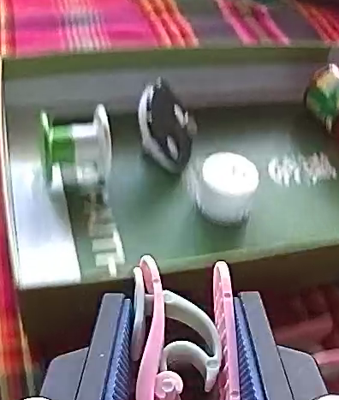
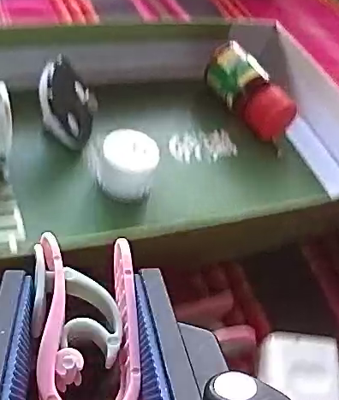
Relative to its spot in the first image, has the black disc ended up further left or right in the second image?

left

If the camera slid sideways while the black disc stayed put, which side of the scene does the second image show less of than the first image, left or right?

left

